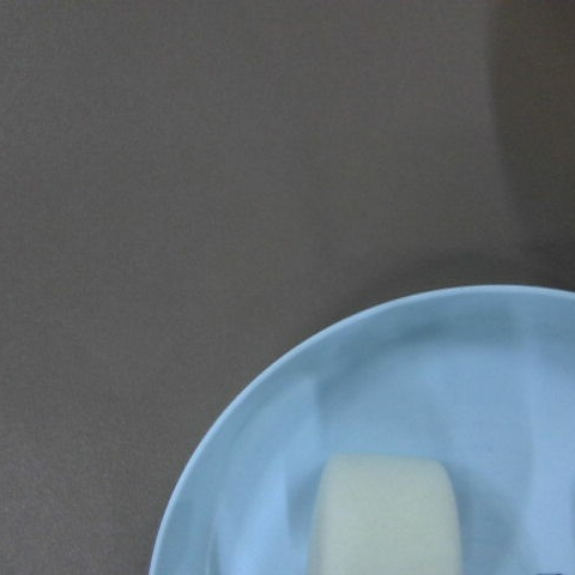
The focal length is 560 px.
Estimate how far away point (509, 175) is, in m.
0.160
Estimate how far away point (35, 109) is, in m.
0.162
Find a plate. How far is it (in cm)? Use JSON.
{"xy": [532, 409], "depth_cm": 16.0}
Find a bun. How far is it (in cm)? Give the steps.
Position in the image: (382, 516)
Edge pixels: (315, 515), (457, 515)
Size in pixels = 457 - 315 = 142 px
Real size ≈ 3.5 cm
Distance from the camera = focal length * real size / size in pixels = 560 * 3.5 / 142 = 13.8 cm
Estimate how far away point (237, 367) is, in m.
0.165
